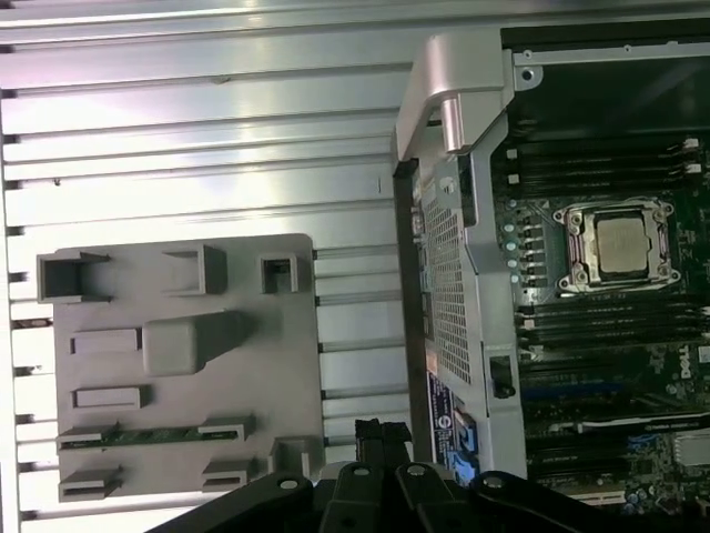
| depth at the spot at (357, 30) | 38 centimetres |
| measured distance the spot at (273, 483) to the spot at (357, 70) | 36 centimetres |
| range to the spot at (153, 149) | 38 centimetres |
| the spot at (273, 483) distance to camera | 11 centimetres |
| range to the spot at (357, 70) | 38 centimetres |
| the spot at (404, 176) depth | 36 centimetres |
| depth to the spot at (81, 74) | 38 centimetres |
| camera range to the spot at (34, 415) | 37 centimetres |
